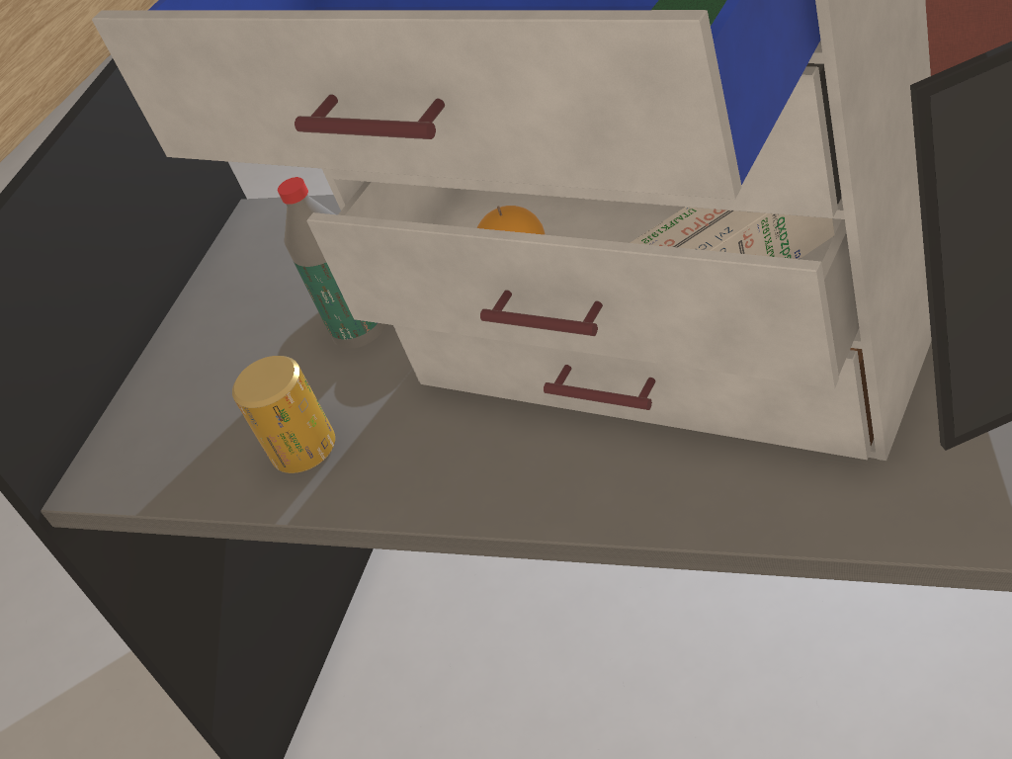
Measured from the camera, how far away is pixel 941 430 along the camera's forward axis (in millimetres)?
1085

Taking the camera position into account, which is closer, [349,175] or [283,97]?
[283,97]

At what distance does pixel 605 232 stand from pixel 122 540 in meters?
0.725

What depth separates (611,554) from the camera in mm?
1225

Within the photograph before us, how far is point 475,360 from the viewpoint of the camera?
4.441 feet

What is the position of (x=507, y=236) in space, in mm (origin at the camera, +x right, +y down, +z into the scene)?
(1, -121, 1125)

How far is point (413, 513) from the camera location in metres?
1.315

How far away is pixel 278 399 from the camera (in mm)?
1330

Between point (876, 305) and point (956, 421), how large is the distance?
114mm

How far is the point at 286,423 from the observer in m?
1.350

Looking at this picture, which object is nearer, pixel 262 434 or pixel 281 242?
pixel 262 434

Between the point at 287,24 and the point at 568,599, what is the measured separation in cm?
127.2

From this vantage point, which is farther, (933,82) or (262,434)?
(262,434)

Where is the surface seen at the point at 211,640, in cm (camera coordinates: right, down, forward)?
(-39.5, 35.1, 177.6)

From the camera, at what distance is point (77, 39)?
12.299 feet

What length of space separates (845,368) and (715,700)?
82.8 centimetres

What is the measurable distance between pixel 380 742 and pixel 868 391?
1051 mm

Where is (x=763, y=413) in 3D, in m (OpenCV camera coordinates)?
(0.235, 0.031, 1.209)

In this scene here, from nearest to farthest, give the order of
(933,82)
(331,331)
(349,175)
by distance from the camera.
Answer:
(933,82) → (349,175) → (331,331)

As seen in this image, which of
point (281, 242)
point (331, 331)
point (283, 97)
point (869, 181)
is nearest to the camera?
point (283, 97)

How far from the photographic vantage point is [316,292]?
147.3 centimetres

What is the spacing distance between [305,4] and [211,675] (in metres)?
0.972

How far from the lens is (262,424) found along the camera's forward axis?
4.426 feet
